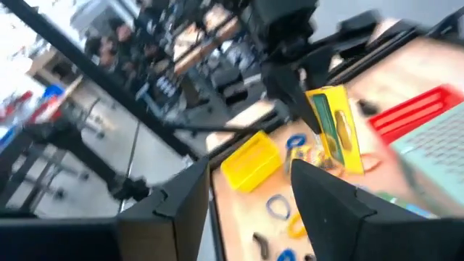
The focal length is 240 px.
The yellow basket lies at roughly 65.3 centimetres from the camera.
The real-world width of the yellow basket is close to 15.7 centimetres.
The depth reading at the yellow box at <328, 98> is 20.2 centimetres.
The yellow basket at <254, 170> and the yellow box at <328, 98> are 47.3 centimetres apart.
